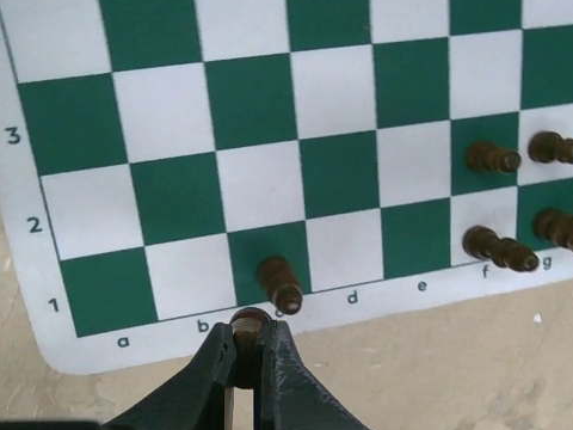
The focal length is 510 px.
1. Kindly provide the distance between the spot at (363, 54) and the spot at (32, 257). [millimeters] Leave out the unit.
169
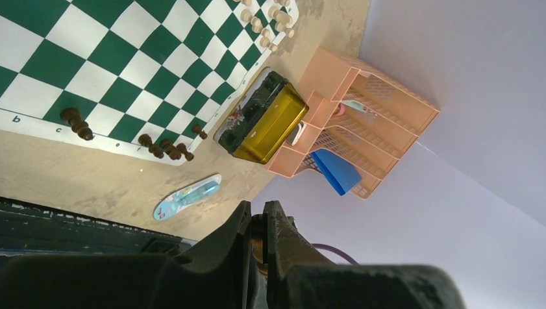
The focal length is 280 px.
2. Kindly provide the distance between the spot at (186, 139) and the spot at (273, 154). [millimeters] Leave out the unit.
294
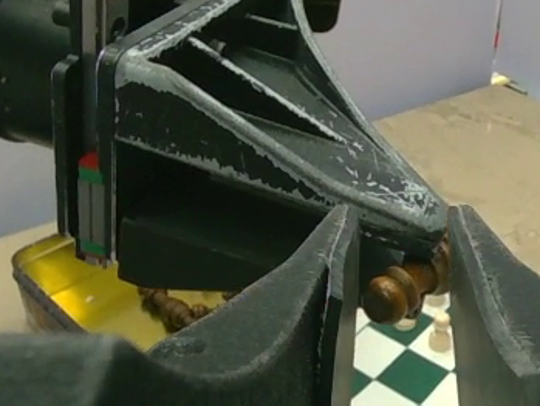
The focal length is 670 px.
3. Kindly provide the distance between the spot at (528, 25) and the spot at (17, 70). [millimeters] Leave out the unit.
768
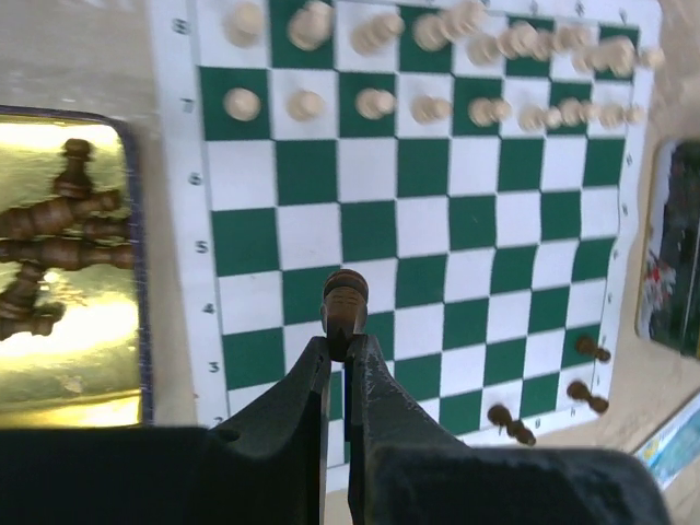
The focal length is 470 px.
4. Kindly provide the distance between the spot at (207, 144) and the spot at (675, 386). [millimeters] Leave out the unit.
463
